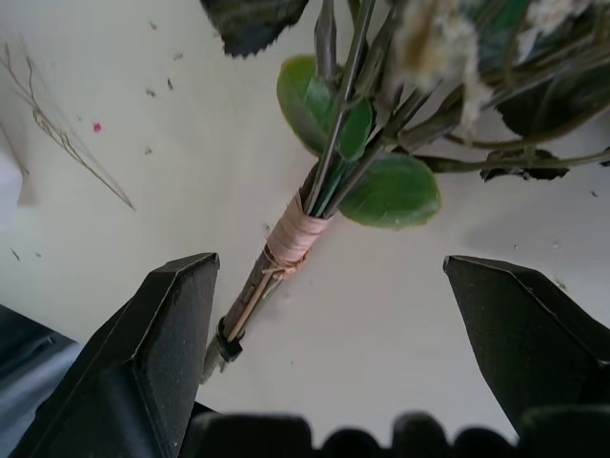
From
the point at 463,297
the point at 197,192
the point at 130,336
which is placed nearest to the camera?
the point at 130,336

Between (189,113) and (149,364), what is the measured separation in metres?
0.10

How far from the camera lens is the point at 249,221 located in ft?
0.48

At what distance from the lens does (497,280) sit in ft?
0.27

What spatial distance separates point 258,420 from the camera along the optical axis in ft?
0.17

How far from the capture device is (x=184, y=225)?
0.542ft

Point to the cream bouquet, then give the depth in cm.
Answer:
[315, 205], 9.5 cm

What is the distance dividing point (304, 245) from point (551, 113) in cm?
6.7

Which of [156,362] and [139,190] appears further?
[139,190]

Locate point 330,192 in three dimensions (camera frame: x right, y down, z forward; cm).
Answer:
(0.7, -0.9, 9.2)

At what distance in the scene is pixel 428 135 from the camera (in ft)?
0.28

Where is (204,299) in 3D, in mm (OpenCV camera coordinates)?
(-25, 18, 98)

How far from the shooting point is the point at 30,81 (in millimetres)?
157

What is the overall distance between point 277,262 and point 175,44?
3.00 inches

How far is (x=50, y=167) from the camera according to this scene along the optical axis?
0.18m

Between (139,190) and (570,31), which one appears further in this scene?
(139,190)

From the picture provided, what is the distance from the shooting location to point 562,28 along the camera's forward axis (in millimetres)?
68
